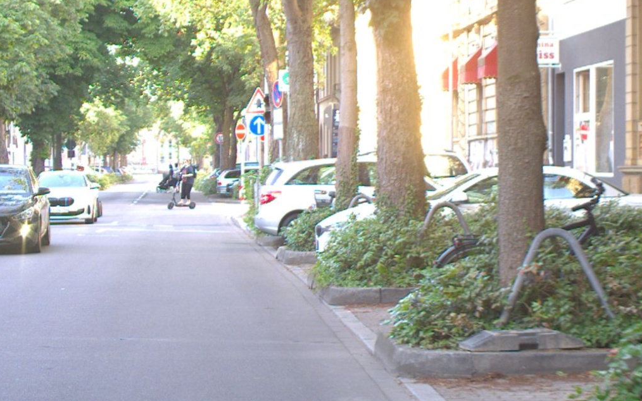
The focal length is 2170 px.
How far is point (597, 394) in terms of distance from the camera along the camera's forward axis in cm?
1412

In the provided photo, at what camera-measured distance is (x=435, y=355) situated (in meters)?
15.0

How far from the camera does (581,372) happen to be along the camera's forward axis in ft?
48.6

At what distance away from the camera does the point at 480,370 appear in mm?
14813

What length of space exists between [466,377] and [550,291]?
121 cm

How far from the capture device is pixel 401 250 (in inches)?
889

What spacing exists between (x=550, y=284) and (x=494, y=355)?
99 cm

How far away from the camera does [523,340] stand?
14.9 meters

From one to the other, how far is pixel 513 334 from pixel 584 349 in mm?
646

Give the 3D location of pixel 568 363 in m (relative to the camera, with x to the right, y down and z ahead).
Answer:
(1.68, 1.10, 14.81)

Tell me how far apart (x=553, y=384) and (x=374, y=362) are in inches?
80.0

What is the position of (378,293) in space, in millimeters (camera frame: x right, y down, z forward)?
(584, 928, 21855)

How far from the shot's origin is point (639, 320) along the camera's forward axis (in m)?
15.5

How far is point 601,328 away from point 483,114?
4510 centimetres

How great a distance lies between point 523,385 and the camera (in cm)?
1473

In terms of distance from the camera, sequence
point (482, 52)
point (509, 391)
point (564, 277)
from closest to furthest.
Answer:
point (509, 391), point (564, 277), point (482, 52)

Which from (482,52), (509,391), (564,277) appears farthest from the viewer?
(482,52)

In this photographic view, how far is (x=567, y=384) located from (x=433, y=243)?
7.80 metres

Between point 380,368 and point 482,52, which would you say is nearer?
point 380,368

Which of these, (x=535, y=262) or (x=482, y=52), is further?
(x=482, y=52)

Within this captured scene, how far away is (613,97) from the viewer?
42.7 m

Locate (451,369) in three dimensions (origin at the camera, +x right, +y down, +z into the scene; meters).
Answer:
(0.89, 1.15, 14.88)
